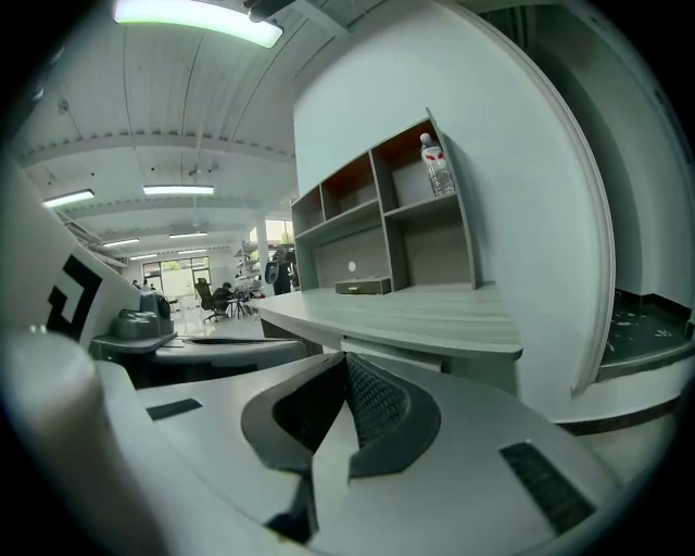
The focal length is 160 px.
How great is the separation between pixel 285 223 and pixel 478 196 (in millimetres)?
4313

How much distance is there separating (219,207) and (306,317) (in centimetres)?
429.0

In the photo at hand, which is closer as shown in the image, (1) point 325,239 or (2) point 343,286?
(2) point 343,286

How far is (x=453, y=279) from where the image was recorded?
51.8 centimetres

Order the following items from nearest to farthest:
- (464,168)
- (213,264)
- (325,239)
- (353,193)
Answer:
(464,168), (353,193), (325,239), (213,264)

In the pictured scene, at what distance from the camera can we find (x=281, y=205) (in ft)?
12.695

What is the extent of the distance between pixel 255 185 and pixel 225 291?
8.943 ft

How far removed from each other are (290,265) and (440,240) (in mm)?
2888

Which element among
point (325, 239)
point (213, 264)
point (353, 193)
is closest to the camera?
point (353, 193)

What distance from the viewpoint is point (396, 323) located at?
10.38 inches

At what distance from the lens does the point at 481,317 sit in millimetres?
210

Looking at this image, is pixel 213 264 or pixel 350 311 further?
pixel 213 264

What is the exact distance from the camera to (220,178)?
2.406 metres

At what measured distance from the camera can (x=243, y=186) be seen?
9.544ft

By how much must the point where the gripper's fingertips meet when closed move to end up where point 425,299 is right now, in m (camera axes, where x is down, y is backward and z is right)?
(0.010, -0.280, 0.203)

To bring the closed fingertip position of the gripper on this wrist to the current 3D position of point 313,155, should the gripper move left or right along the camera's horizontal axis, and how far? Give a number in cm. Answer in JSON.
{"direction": "left", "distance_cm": 21.8}

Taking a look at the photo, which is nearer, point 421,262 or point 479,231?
point 479,231

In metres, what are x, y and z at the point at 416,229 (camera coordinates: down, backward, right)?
(-0.169, -0.585, 0.264)

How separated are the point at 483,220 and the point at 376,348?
1.740 ft

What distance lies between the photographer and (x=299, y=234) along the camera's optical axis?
38.90 inches

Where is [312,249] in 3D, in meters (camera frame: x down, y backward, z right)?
(-0.163, -1.046, -0.225)

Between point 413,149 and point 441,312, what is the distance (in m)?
0.617

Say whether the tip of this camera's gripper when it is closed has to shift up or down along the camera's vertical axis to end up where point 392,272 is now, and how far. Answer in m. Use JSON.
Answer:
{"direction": "up", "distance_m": 0.061}

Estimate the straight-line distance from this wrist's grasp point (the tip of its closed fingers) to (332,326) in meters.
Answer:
0.195

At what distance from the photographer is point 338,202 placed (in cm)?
81.5

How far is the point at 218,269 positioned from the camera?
13.078ft

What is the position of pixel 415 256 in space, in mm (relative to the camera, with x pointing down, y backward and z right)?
(-67, -605, 264)
